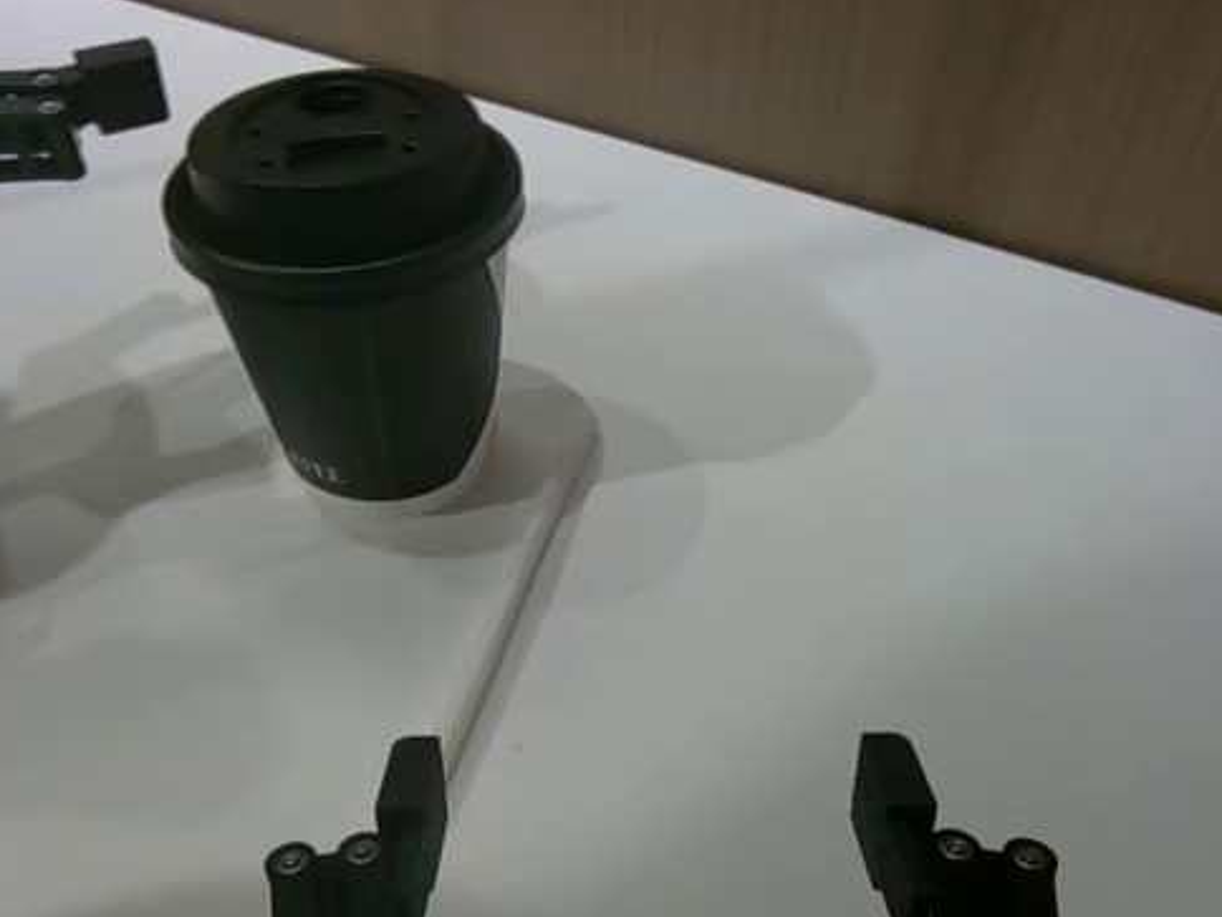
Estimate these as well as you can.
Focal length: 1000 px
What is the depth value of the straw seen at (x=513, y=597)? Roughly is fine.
288 mm
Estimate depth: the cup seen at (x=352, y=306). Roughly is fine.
230 mm
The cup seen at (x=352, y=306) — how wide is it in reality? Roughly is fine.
80 mm
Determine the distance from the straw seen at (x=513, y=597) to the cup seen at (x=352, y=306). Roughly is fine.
97 mm
